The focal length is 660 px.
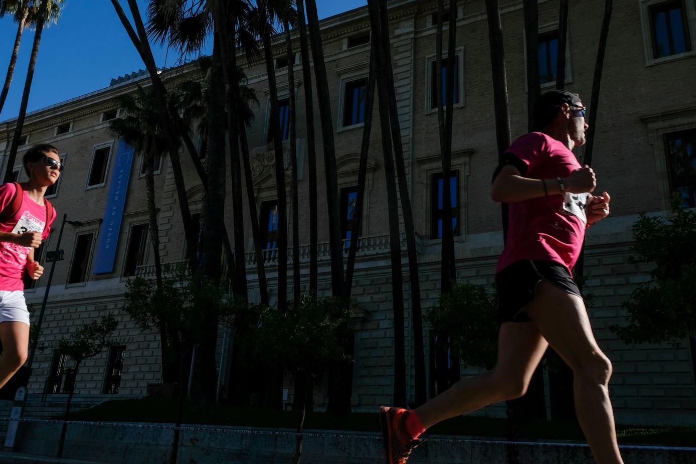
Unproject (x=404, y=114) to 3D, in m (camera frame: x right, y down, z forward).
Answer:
(2.06, -4.30, 24.48)

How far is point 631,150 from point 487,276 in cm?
554

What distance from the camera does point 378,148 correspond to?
2443cm

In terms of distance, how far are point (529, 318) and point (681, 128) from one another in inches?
772

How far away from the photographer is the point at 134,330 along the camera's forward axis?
1078 inches

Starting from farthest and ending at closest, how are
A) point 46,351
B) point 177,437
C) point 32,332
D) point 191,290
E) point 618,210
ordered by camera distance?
point 46,351, point 32,332, point 618,210, point 191,290, point 177,437

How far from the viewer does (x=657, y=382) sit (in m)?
17.4

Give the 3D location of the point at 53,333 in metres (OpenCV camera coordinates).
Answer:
(-13.77, 4.74, 30.12)

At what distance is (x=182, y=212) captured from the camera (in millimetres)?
19633

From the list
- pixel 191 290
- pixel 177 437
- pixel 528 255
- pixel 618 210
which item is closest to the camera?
pixel 528 255

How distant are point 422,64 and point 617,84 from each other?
6.92 m

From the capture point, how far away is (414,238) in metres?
20.5

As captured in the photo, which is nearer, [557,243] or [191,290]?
[557,243]

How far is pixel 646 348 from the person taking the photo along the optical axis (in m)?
17.7

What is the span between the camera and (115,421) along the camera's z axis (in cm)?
1598

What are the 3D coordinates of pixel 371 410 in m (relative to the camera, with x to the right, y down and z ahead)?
(0.71, 5.50, 20.56)

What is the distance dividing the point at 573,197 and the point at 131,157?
3055 centimetres

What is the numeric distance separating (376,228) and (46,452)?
42.8 feet

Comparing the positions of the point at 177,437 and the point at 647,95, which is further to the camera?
the point at 647,95

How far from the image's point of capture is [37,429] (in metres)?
14.2

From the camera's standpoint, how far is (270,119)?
89.0 feet

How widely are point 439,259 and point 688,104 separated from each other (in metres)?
8.38

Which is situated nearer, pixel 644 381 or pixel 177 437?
pixel 177 437
